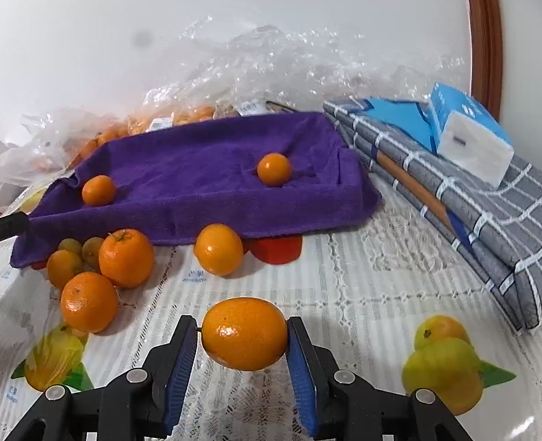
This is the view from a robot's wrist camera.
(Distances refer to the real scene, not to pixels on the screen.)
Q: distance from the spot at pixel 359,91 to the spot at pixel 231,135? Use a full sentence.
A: The spot at pixel 359,91 and the spot at pixel 231,135 sit about 8.9 inches from each other.
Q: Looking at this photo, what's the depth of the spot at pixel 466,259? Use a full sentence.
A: The z-distance from the camera to the spot at pixel 466,259 is 6.6 inches.
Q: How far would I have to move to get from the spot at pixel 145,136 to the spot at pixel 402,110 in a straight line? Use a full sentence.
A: Going straight from the spot at pixel 145,136 to the spot at pixel 402,110 covers 14.5 inches.
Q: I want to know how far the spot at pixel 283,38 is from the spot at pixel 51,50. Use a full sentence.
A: Going straight from the spot at pixel 283,38 to the spot at pixel 51,50 covers 20.2 inches.
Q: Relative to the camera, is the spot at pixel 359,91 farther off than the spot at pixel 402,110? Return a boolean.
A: True
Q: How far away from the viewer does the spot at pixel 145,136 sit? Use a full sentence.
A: The depth of the spot at pixel 145,136 is 14.5 inches.
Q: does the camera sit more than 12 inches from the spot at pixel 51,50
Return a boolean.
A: True
